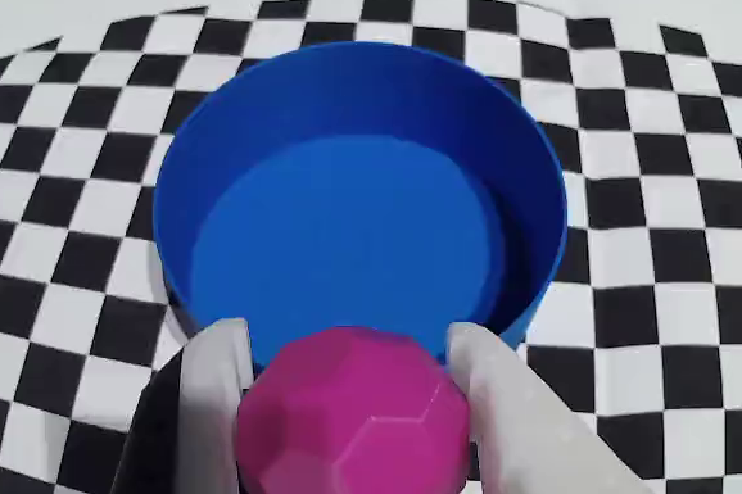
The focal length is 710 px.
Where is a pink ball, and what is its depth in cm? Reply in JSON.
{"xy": [352, 438], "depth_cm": 8.1}
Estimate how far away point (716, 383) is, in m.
0.17
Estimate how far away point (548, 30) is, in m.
0.26
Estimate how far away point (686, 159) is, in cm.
21.8
